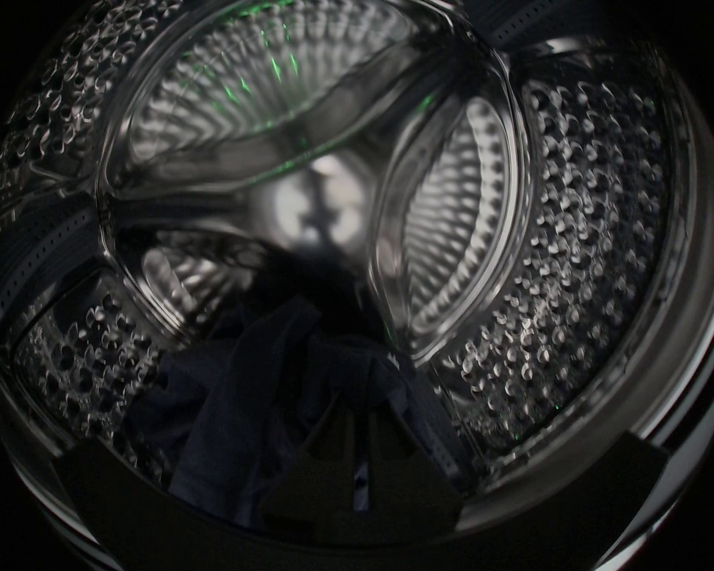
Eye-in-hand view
[request] Depth order question: does the spot at (491, 303) come after the spot at (528, 357) going away from the camera?
[reply] Yes.
[request] Ranking the spot at (494, 318) and the spot at (433, 132) by distance from the camera, which comes out farther?
[reply] The spot at (494, 318).
[request] hey which is further back, the spot at (457, 349) or the spot at (502, 359)
[reply] The spot at (457, 349).
[request] What is the distance between the spot at (502, 359) and the spot at (457, 349), measured point to point? Roughly is fine. Write numbers in words.
[reply] Sixty-seven millimetres.
[request] What's the distance to the spot at (515, 338) from the camera position? Roughly is fine. Write numbers in words.
[reply] One hundred ninety-two millimetres.
